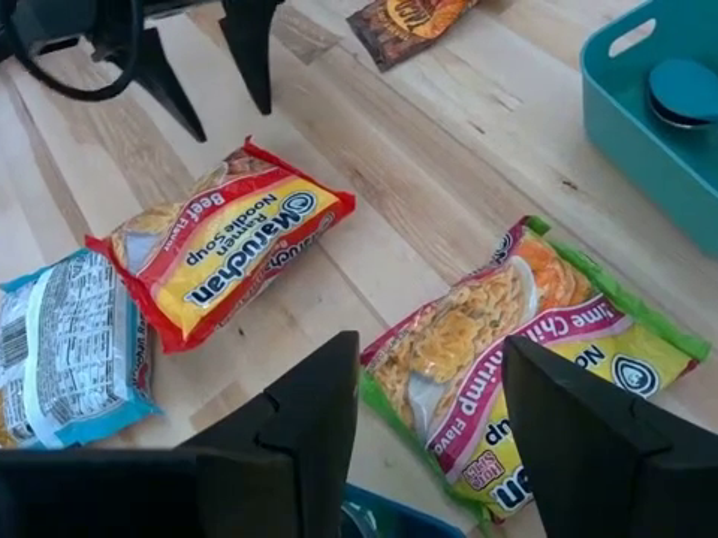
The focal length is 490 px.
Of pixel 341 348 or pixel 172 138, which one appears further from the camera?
pixel 172 138

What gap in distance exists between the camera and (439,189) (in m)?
0.329

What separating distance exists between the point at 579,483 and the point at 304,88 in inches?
15.26

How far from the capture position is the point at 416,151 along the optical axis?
347 mm

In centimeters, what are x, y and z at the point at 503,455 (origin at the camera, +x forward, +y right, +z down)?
(21.4, 6.5, 8.3)

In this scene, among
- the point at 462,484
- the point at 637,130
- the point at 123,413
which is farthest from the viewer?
the point at 123,413

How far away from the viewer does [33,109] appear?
0.491 metres

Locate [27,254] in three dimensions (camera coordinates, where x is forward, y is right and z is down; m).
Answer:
(0.410, -0.269, -0.012)

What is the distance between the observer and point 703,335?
247 millimetres

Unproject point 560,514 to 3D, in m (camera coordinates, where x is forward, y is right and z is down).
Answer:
(0.077, 0.033, 0.040)

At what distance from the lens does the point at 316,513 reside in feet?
0.232

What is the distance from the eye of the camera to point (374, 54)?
0.397m

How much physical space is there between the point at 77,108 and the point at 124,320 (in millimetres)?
271

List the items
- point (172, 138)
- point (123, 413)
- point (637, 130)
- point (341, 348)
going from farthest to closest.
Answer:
point (172, 138)
point (123, 413)
point (637, 130)
point (341, 348)

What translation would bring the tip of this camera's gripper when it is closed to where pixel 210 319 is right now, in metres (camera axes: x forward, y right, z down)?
(0.170, -0.100, 0.009)

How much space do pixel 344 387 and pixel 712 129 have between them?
301mm

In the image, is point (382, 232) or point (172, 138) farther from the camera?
point (172, 138)

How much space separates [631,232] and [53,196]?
0.453 m

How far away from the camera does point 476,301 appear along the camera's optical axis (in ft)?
0.817

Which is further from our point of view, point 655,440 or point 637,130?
point 637,130

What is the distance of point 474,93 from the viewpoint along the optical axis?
355mm

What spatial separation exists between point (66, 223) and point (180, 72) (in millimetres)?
168

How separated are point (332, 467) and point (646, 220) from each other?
274mm

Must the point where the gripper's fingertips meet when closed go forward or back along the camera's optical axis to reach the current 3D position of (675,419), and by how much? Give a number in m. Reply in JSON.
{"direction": "back", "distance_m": 0.044}

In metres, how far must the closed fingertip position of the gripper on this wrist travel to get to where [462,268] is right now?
0.200

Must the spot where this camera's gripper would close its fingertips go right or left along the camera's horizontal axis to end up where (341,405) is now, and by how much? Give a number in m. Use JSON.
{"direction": "left", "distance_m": 0.020}

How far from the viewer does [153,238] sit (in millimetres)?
308
